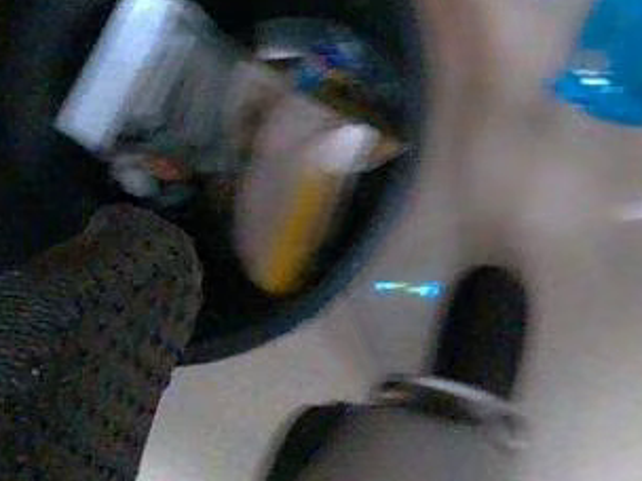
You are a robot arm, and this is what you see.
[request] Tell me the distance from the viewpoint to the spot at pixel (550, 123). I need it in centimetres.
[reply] Around 60.0 cm.
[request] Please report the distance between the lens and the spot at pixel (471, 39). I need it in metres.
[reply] Around 0.609 m.
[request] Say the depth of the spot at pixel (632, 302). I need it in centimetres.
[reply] Around 59.3 cm.
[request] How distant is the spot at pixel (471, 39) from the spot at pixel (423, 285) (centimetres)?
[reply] Around 18.5 cm.
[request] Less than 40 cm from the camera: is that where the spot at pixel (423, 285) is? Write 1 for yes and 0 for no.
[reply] 0
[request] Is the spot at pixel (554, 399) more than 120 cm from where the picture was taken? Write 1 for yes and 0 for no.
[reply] 0
